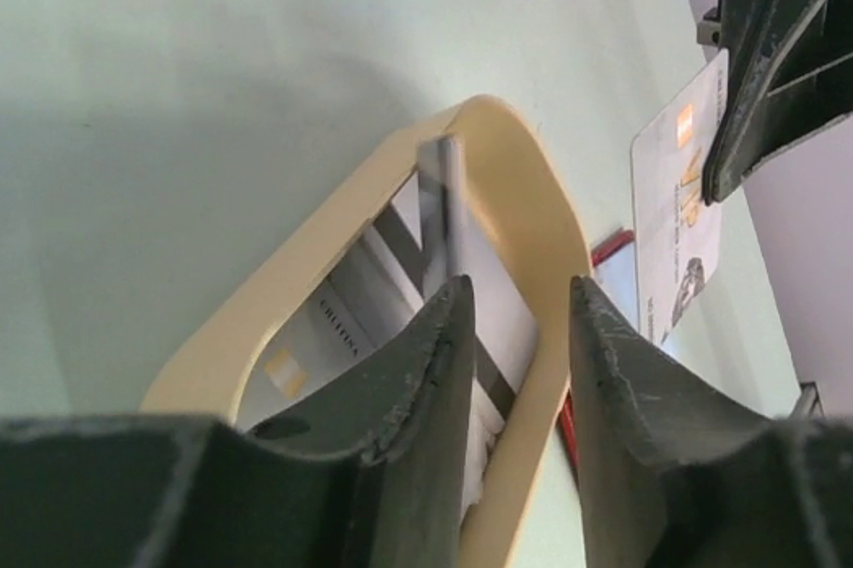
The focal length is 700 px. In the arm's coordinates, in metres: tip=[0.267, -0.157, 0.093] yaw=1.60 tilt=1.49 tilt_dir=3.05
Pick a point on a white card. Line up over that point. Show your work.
White card: pixel (674, 220)
Where the gripper would land: (316, 348)
Offset right in the picture ~ 0.057 m
Offset up in the picture ~ 0.039 m
Picture right, in the arm's axes = (cos(yaw), sin(yaw)) = (cos(1.60), sin(1.60)) = (-0.029, 1.000)
Picture up, in the arm's axes = (-sin(yaw), cos(yaw)) = (-1.000, -0.029)
Move = offset right * picture right + offset up * picture up = 0.057 * (-0.029, 1.000) + 0.039 * (-1.000, -0.029) = (-0.041, 0.056) m
Target = tip + move = (0.267, -0.157) + (-0.041, 0.056) = (0.226, -0.101) m
Length of the move = sqrt((-0.041)**2 + 0.056**2) = 0.069 m
Lined up already (within 0.02 m)? 0.069 >= 0.02, so no
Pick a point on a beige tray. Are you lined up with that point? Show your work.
Beige tray: pixel (516, 197)
Where the gripper would land: (316, 348)
Offset right in the picture ~ 0.092 m
Offset up in the picture ~ 0.093 m
Picture right, in the arm's axes = (cos(yaw), sin(yaw)) = (cos(1.60), sin(1.60)) = (-0.029, 1.000)
Picture up, in the arm's axes = (-sin(yaw), cos(yaw)) = (-1.000, -0.029)
Move = offset right * picture right + offset up * picture up = 0.092 * (-0.029, 1.000) + 0.093 * (-1.000, -0.029) = (-0.096, 0.089) m
Target = tip + move = (0.267, -0.157) + (-0.096, 0.089) = (0.171, -0.068) m
Length of the move = sqrt((-0.096)**2 + 0.089**2) = 0.131 m
Lined up (within 0.02 m)? 0.131 >= 0.02, so no
